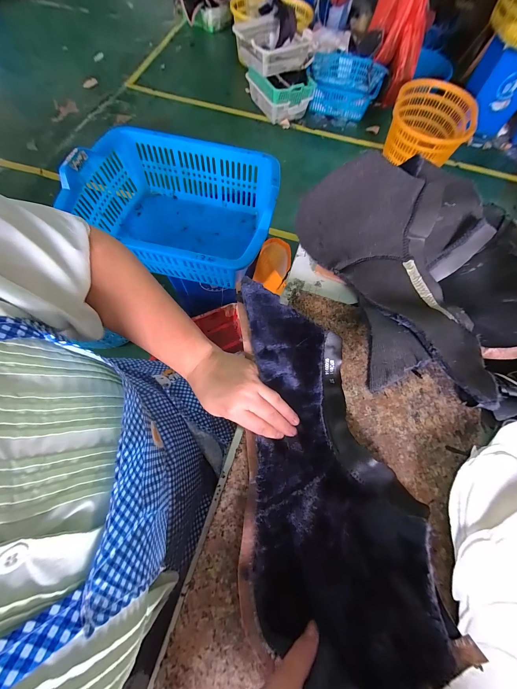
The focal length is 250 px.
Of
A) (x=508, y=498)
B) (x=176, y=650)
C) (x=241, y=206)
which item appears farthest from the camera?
(x=241, y=206)

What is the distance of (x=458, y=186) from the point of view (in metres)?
0.406

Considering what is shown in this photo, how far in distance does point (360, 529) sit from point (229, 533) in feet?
0.458

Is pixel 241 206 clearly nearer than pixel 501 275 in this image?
No

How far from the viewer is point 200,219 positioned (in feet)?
2.790

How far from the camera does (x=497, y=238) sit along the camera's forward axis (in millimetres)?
409

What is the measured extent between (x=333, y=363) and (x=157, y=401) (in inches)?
10.40

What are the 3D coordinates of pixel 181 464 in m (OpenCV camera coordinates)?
(-0.107, 0.168, 0.350)

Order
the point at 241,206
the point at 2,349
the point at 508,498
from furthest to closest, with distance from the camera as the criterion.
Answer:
the point at 241,206, the point at 508,498, the point at 2,349

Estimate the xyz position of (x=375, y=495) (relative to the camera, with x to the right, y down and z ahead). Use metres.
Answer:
(0.129, 0.167, 0.277)

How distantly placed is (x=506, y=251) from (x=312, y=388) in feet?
1.297

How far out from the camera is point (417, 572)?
0.218m

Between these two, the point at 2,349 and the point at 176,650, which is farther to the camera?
the point at 176,650

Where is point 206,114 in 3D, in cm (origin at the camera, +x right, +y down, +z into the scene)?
(-40.8, -181.4, 197.7)

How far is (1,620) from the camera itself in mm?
121

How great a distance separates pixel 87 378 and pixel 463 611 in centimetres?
41.5

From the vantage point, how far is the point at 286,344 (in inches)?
12.09

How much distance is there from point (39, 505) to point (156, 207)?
96.7 centimetres

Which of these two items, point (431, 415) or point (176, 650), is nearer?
point (176, 650)

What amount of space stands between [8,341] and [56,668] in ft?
0.605

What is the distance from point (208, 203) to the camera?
0.889 m

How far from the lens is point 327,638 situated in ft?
0.734

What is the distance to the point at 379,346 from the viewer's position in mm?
327
